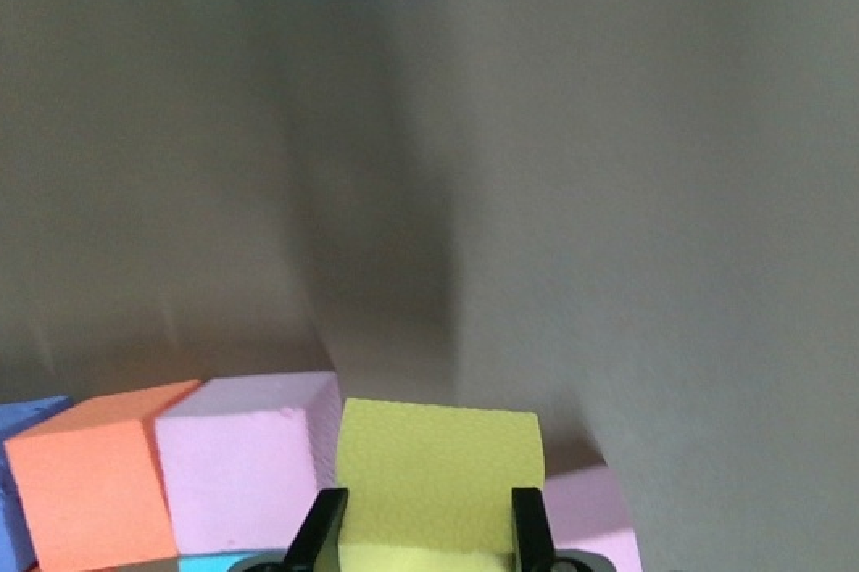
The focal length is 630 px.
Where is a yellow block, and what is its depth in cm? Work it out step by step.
Pixel: (429, 474)
Edge pixels: (338, 470), (540, 485)
Size in the image = sqrt((540 - 338)**2 + (485 - 470)**2) = 203 px
Physical size ~ 5.3 cm
Distance from the camera = focal length * physical size / size in the image = 630 * 5.3 / 203 = 16.4 cm
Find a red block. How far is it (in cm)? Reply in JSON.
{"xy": [86, 466], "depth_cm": 25.7}
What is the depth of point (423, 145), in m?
0.294
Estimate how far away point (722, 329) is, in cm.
30.2
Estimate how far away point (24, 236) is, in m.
0.304
